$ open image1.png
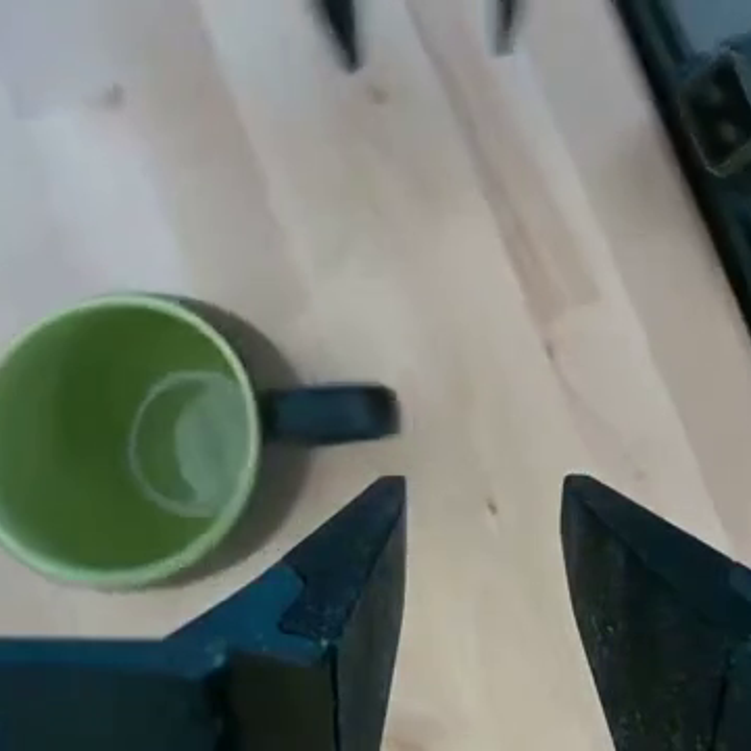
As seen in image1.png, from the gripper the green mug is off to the left.
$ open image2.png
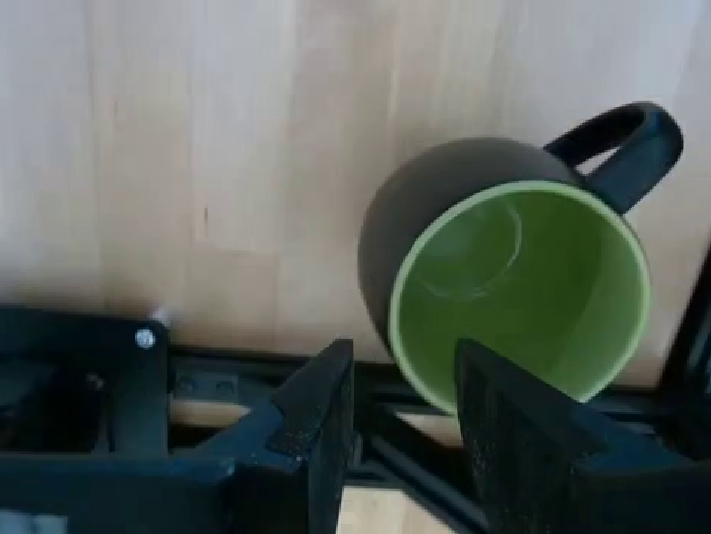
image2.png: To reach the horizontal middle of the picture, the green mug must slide left.
